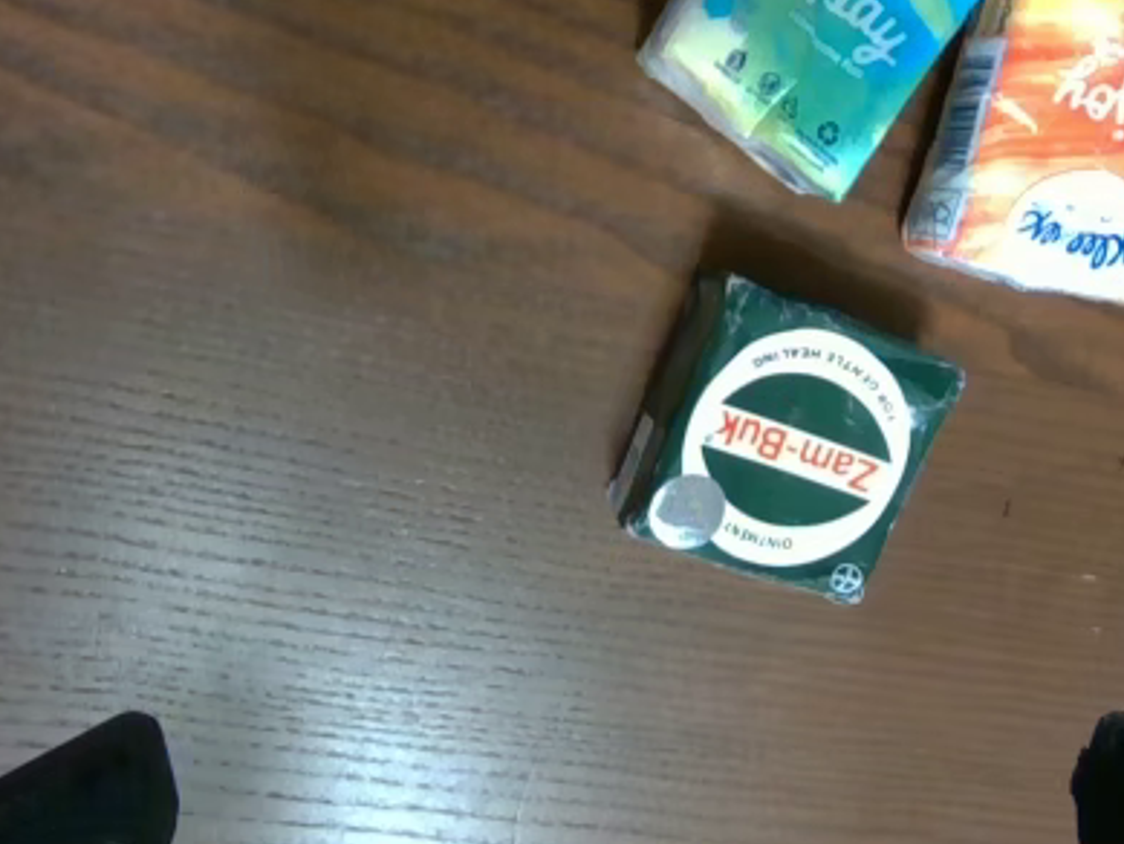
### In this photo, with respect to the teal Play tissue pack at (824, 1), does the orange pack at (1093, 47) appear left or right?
right

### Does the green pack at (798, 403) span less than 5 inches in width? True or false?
true

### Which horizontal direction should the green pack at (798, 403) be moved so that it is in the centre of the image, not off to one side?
left

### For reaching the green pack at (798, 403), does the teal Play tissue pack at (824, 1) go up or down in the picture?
down

